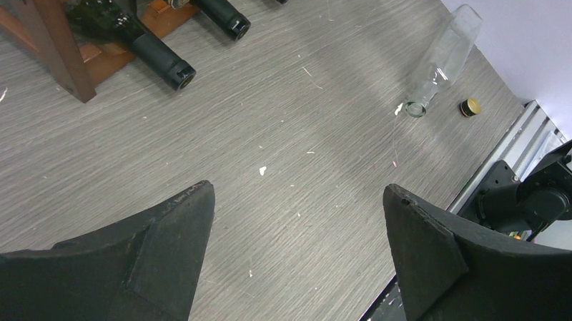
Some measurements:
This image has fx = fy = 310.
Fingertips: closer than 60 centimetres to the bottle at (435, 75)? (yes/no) yes
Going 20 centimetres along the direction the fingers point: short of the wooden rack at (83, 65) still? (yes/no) no
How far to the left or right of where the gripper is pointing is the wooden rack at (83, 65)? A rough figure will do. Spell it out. left by eighteen centimetres
